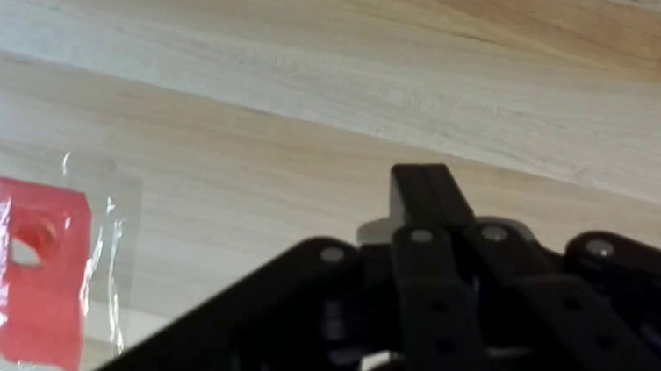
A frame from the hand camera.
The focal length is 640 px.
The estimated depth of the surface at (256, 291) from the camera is 111 mm.
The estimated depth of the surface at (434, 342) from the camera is 93 mm.
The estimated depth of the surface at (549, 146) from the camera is 358 mm.
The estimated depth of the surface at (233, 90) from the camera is 359 mm.
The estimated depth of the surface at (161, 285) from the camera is 429 mm.
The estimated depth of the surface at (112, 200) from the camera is 401 mm.
